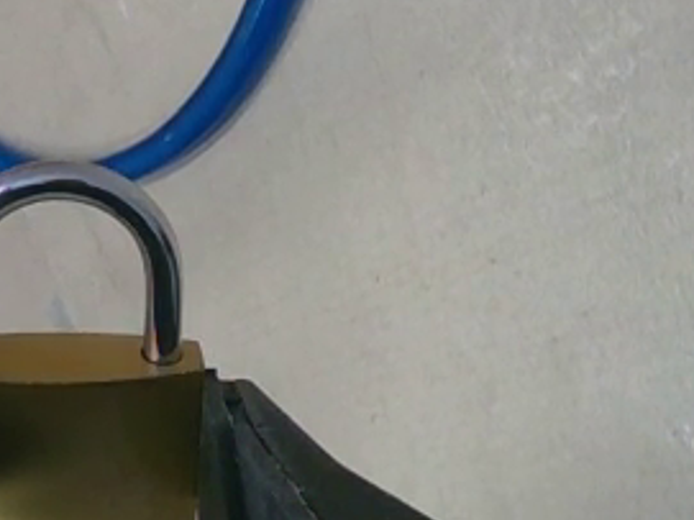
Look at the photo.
* **pixel (96, 85) vs pixel (188, 370) farther:** pixel (96, 85)
* **depth separation pixel (485, 354) to pixel (293, 385):** 54 millimetres
* **pixel (290, 367) distance from lens:** 377 millimetres
* **measured depth of pixel (556, 14):** 275 millimetres
* **depth of pixel (349, 406):** 366 millimetres
* **measured distance pixel (556, 14) to pixel (485, 354):** 98 millimetres
